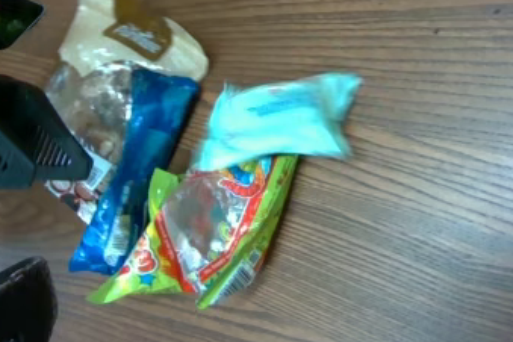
If you push the blue packet at (162, 93) sideways from its right side, as seen from the camera, does it move away from the gripper or toward the gripper?
away from the gripper
Splitting the photo down the middle, which half would be safe to throw away if the blue packet at (162, 93) is needed, right or left?
right
